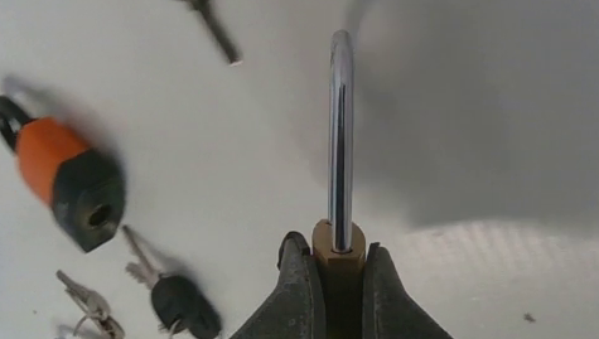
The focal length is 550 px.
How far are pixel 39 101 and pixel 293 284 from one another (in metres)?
0.176

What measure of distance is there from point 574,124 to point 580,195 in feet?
0.058

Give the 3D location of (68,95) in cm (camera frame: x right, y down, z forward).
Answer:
(-8.9, -2.9, 22.2)

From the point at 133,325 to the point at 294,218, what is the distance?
7.03 inches

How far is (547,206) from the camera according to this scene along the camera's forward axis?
121 millimetres

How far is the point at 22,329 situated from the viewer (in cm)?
46.4

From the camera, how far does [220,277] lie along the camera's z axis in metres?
0.227

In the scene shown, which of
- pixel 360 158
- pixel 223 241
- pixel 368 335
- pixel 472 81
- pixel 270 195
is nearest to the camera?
pixel 368 335

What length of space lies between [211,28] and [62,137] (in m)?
0.100

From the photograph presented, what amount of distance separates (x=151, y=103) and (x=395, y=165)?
3.67 inches

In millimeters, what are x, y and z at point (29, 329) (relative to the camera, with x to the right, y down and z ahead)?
(-214, 128, 450)

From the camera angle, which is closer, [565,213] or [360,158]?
[565,213]

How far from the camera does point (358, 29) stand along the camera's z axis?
0.422 ft

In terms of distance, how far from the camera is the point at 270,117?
16.2cm

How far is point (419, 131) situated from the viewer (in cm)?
13.3

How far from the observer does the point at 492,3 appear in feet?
0.351

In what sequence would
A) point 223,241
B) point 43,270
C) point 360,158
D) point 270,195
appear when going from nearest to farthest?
point 360,158, point 270,195, point 223,241, point 43,270

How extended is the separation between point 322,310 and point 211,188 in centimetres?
10.8

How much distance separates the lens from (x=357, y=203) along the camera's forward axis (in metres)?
0.159

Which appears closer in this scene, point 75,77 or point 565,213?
point 565,213

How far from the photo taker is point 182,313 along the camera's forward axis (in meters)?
0.238

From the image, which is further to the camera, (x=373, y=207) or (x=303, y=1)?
(x=373, y=207)

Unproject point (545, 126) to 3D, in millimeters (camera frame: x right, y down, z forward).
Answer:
(53, -9, 113)
